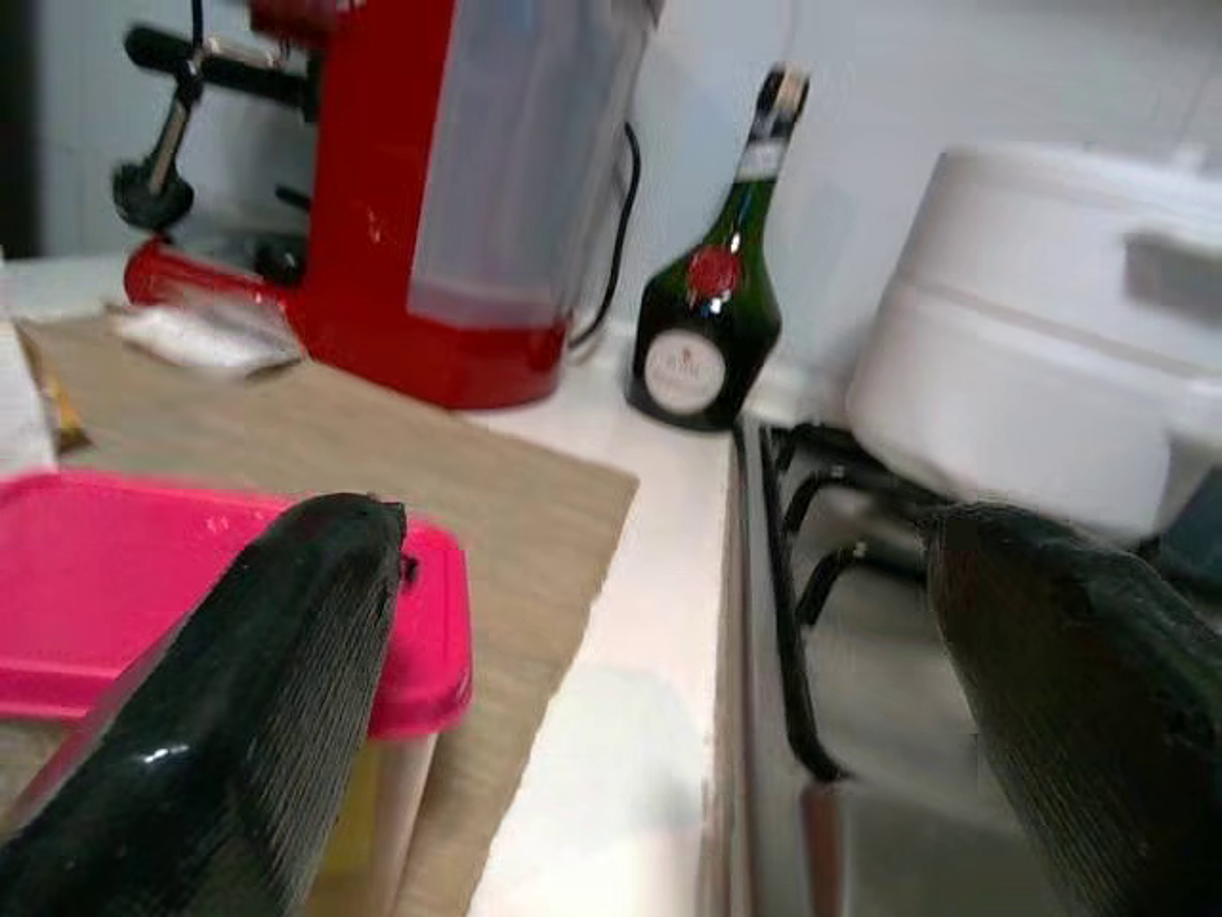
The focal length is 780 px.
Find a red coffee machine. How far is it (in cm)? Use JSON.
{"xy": [468, 115], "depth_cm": 40.2}
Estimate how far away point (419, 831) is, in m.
0.178
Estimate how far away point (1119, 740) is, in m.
0.065
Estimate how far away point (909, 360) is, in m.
0.408
